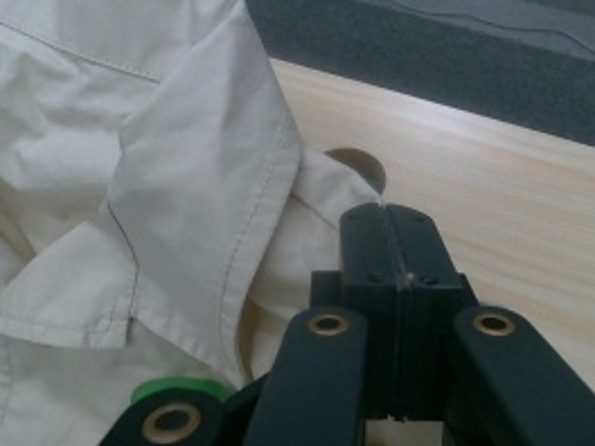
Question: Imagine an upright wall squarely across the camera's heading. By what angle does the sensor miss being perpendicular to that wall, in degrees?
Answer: 34 deg

